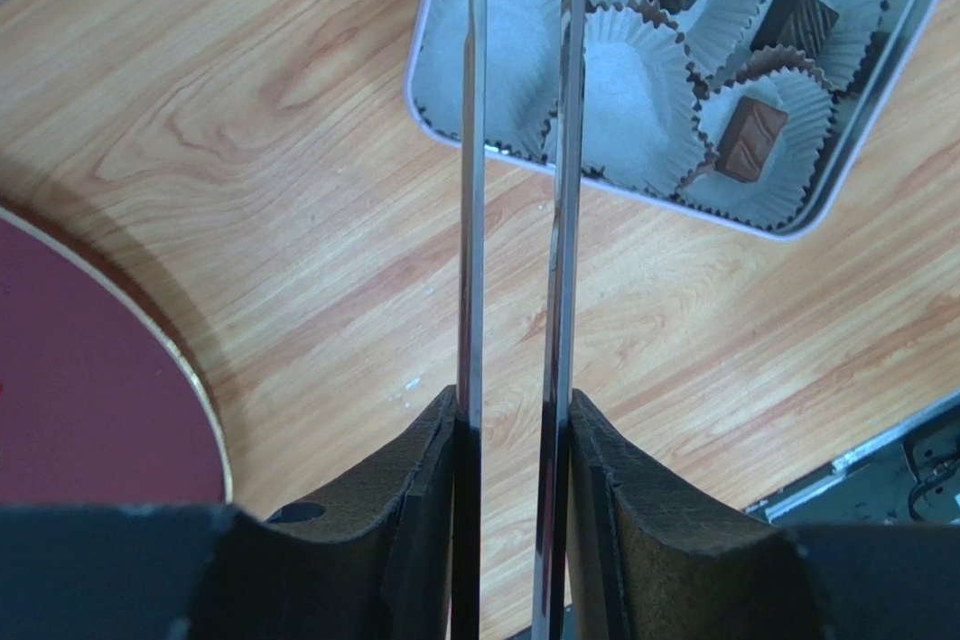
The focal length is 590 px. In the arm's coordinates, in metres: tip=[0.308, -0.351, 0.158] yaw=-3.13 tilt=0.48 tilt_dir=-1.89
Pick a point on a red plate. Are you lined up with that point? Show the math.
Red plate: pixel (66, 362)
Going straight down, the gripper lands at: (464, 238)
Offset right in the picture ≈ -0.193 m
Offset up in the picture ≈ -0.053 m
Picture right, in the arm's axes = (cos(yaw), sin(yaw)) = (cos(-3.13), sin(-3.13)) = (-1.000, -0.012)
Picture up, in the arm's axes = (-sin(yaw), cos(yaw)) = (0.012, -1.000)
Move = offset right × picture right + offset up × picture up = -0.193 × (-1.000, -0.012) + (-0.053) × (0.012, -1.000) = (0.192, 0.055) m
Target = tip + move = (0.308, -0.351) + (0.192, 0.055) = (0.500, -0.296) m
Distance to move = √(0.192² + 0.055²) = 0.200 m
Lined up (within 0.02 m)? 0.200 ≥ 0.02, so no
